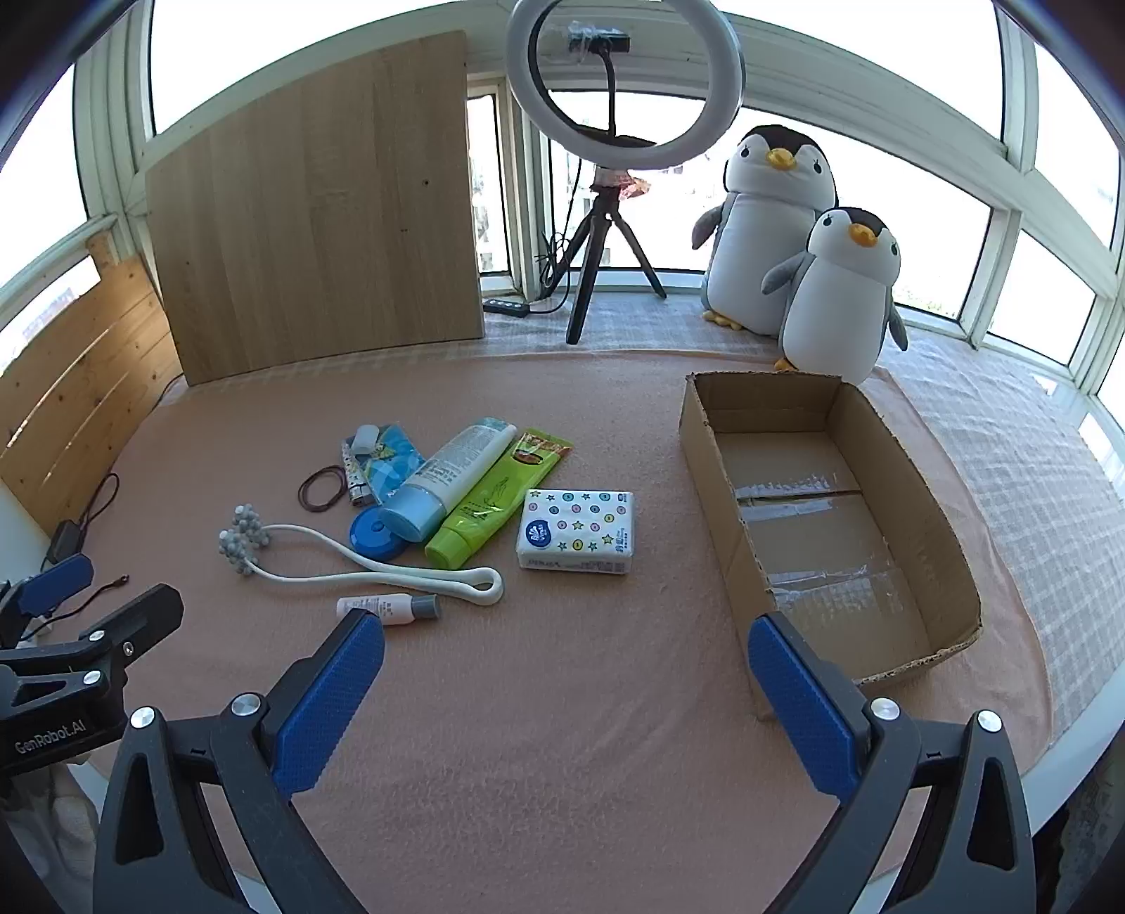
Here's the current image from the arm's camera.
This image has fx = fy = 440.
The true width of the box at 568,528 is 7 centimetres.
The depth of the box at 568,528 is 28 centimetres.
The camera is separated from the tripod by 44 centimetres.
